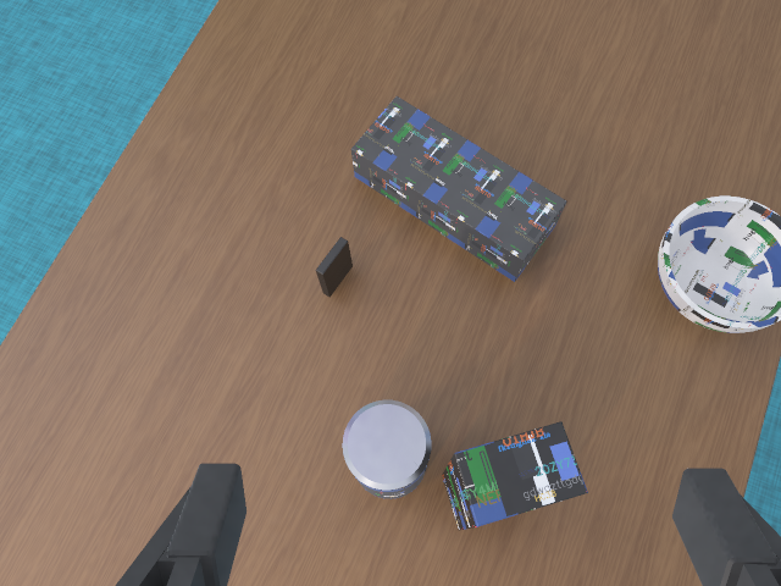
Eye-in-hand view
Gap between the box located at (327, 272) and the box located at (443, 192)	8.0 cm
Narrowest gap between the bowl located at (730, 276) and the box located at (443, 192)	9.3 cm
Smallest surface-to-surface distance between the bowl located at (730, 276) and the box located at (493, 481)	18.5 cm
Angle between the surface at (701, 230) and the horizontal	56 deg
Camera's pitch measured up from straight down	19 deg
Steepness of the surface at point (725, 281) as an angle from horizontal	0 deg
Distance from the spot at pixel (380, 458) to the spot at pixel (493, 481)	9.2 cm
